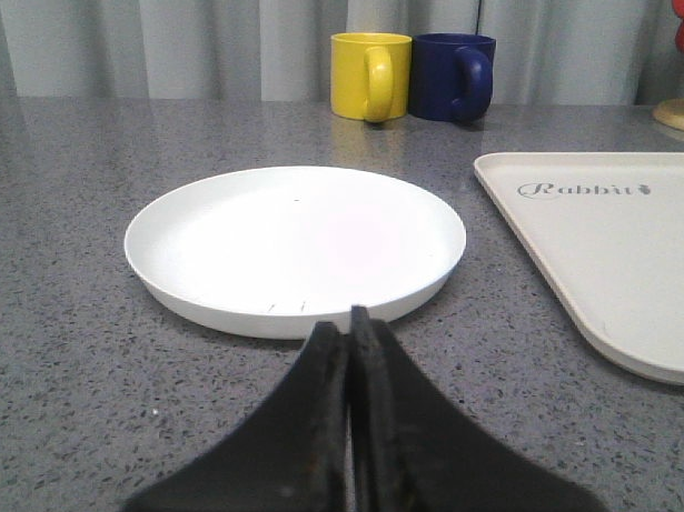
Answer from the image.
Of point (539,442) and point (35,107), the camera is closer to point (539,442).
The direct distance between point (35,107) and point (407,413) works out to 662 millimetres.
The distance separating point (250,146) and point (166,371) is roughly 309 millimetres.
